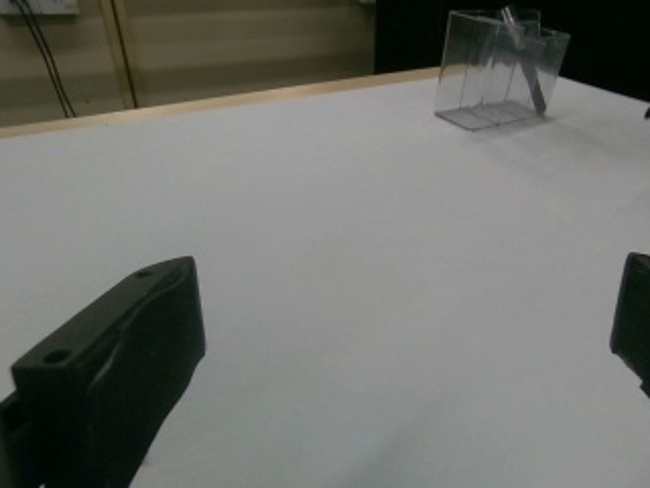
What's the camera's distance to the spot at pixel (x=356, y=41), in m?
1.790
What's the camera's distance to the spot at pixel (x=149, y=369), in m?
0.073
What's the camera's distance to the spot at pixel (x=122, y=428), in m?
0.068
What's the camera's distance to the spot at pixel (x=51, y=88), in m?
1.282
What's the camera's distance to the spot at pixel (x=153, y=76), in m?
1.442
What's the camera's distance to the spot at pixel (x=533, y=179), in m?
0.350
